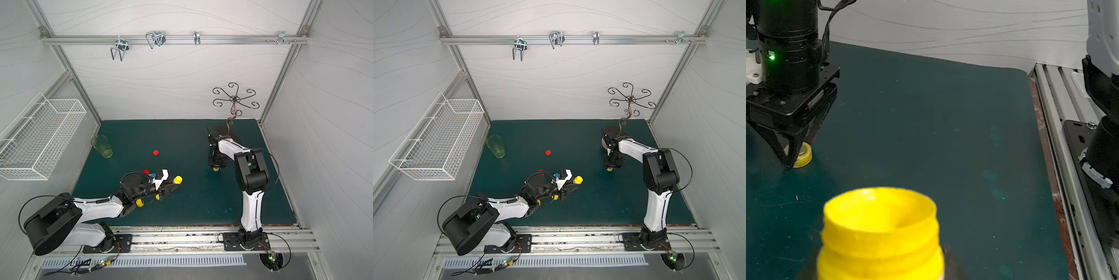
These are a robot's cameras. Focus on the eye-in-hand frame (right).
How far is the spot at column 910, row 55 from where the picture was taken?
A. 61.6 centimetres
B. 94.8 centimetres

A

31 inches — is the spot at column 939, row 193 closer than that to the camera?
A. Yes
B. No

A

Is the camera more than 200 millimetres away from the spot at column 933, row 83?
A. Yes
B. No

A

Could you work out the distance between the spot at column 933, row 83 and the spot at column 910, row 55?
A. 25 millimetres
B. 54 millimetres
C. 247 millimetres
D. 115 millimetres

D

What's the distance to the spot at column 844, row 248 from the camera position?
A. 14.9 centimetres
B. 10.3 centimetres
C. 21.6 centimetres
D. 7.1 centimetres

D

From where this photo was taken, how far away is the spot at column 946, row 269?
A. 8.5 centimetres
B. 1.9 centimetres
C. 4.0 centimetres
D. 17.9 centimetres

A

